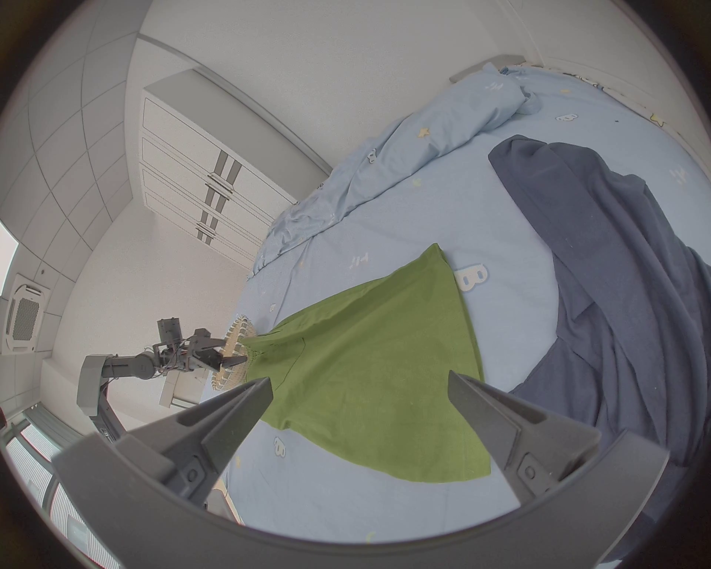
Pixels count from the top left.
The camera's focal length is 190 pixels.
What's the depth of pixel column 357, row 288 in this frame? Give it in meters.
0.329 m.

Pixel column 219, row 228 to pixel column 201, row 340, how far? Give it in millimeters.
1849 mm.

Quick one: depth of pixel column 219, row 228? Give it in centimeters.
168.1 cm.

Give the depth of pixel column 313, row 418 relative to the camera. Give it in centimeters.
22.9 cm.

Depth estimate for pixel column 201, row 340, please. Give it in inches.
13.4 in.

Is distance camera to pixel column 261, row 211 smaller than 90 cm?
Nope.

